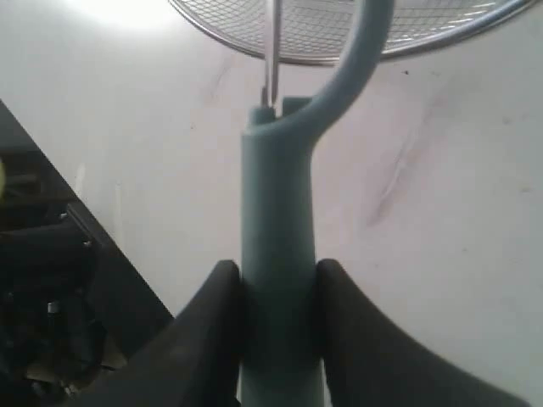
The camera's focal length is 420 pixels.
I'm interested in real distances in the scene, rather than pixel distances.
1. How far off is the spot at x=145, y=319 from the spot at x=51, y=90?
about 38.0 centimetres
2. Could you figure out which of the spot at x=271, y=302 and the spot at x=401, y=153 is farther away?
the spot at x=401, y=153
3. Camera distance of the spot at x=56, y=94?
about 61.8 centimetres
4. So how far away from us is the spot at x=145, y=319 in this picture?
about 47.9 centimetres
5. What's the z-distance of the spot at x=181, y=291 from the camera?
about 41.9 centimetres
